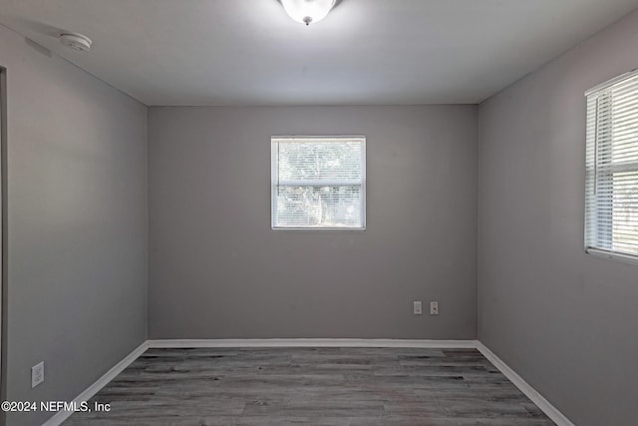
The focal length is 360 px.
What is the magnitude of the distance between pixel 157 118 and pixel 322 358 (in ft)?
9.38

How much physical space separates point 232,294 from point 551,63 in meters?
3.31

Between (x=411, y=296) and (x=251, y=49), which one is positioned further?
(x=411, y=296)

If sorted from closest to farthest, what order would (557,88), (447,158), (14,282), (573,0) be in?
(573,0), (14,282), (557,88), (447,158)

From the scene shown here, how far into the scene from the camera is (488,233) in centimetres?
344

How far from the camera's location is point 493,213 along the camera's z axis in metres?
3.33

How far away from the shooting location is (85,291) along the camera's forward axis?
2.69 meters

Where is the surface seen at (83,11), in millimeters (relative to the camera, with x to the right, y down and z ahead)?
(-1197, -1022, 1835)

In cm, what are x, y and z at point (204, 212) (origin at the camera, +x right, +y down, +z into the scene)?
(-115, -1, 365)

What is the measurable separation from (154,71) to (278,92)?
3.31ft

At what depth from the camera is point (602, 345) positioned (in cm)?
204

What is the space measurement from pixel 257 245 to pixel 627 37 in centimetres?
311

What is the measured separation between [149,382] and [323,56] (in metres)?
2.86

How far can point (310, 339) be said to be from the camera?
3.67m

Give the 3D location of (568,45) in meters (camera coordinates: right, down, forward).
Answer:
(1.55, -1.04, 2.25)

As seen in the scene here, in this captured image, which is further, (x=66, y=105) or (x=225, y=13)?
(x=66, y=105)

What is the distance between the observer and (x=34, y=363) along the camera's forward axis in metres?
2.21

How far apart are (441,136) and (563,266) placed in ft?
5.63

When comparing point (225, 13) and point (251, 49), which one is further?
point (251, 49)

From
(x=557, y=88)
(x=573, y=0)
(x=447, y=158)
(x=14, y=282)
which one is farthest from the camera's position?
(x=447, y=158)

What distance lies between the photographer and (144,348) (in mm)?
3570

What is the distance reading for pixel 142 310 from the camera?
3566 millimetres

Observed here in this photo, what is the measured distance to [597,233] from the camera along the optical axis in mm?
2141
